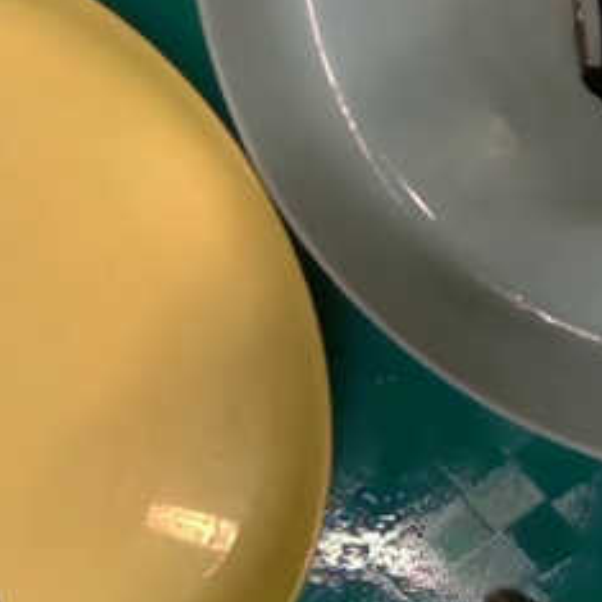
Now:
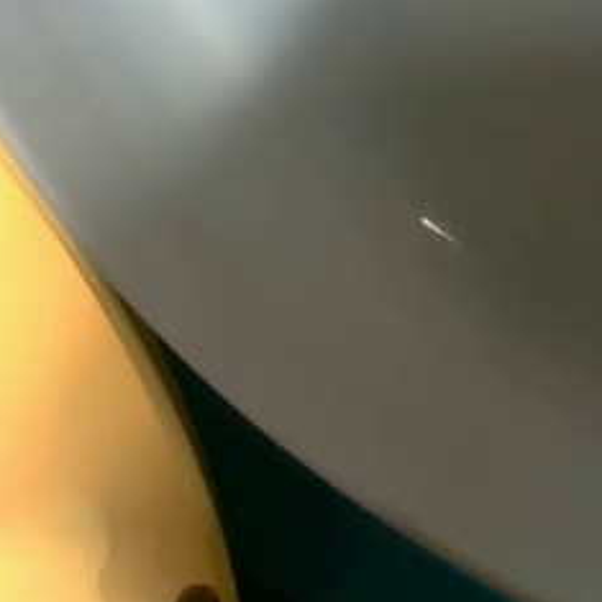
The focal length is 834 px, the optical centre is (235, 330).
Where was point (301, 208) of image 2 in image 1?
[427, 192]
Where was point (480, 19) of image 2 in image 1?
[532, 105]
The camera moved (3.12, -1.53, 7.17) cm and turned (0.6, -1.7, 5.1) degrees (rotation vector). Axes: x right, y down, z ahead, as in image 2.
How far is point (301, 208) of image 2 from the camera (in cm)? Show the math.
Match in image 1: (427, 192)
Lens distortion: small
With the camera's turn undone = (427, 192) rotated by (-0.6, 1.7, -5.1) degrees = (440, 182)
Parallax in x = 440 - 301 = 139 px
Pixels from centre = 440 - 235 = 205 px
Depth = (focal length × move right - pixels from centre × move ahead) / parallax = (834 × 3.12 - 205 × 7.17) / 139 = (2602.08 - 1469.85) / 139 = 1132.23 / 139 = 8.1 cm
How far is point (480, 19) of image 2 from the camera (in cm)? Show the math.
Match in image 1: (532, 105)
Lens distortion: small
With the camera's turn undone = (532, 105) rotated by (-0.6, 1.7, -5.1) degrees = (538, 85)
Parallax in y = 85 - 19 = 66 px
Pixels from centre = 85 - 330 = -245 px
Depth = (focal length × move down - pixels from centre × move ahead) / parallax = (834 × (-1.53) - (-245) × 7.17) / 66 = (-1276.02 - (-1756.65)) / 66 = 480.63 / 66 = 7.3 cm
